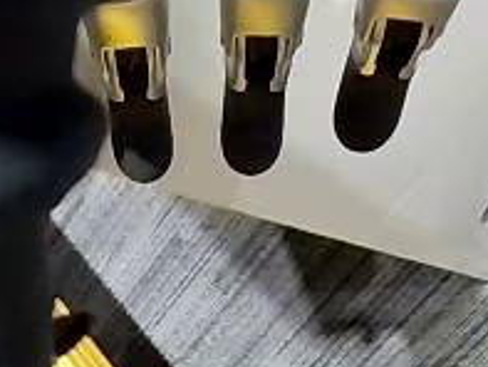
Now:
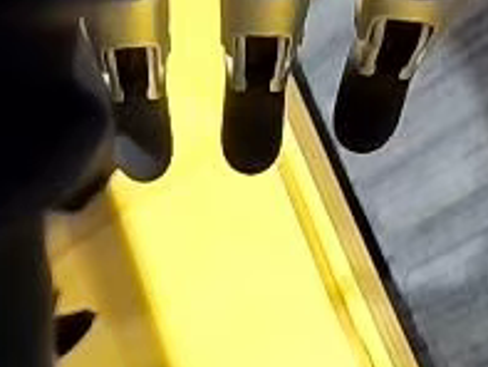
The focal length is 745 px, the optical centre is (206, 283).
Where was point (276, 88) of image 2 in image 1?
on the gripper
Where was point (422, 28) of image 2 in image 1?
on the gripper
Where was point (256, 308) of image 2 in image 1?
out of view
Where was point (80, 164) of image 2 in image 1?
on the gripper
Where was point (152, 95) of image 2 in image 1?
on the gripper
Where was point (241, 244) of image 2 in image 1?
out of view
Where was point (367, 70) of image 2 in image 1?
on the gripper
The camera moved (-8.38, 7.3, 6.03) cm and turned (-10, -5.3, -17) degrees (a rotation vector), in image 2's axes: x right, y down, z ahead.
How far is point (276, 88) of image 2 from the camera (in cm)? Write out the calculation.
In image 1: it moves with the camera, so can't triangulate
Estimated depth ≈ 15.6 cm
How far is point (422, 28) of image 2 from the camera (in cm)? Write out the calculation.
In image 1: it moves with the camera, so can't triangulate
Estimated depth ≈ 12.6 cm
